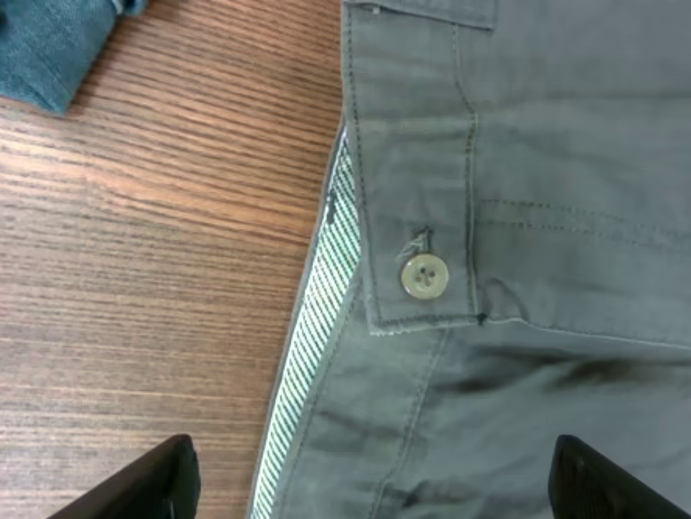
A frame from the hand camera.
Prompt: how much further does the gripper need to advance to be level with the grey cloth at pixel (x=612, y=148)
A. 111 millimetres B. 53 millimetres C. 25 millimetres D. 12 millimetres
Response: A.

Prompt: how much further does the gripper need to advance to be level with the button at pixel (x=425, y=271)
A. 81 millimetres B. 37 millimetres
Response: A.

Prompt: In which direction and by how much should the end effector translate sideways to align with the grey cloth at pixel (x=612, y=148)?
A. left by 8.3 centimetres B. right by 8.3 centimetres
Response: B.

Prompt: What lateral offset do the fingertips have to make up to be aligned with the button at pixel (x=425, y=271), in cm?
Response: Right by 1.6 centimetres.

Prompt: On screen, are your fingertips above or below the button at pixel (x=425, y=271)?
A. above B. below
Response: B.

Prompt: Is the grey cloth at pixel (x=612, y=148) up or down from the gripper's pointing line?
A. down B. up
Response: B.

